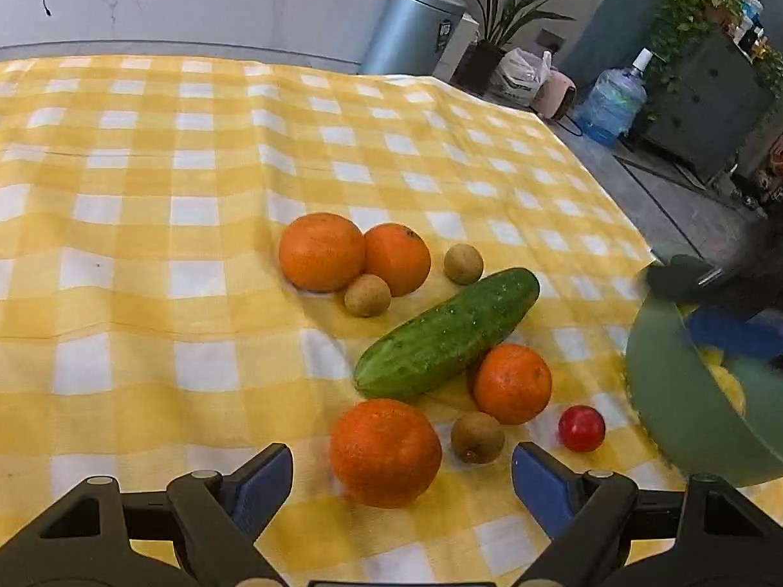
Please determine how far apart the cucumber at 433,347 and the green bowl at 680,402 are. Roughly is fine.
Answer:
The distance is about 163mm.
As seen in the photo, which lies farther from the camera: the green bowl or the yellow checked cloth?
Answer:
The green bowl is further.
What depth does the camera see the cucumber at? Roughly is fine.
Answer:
228mm or so.
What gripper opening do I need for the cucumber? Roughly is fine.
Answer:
Roughly 34mm.
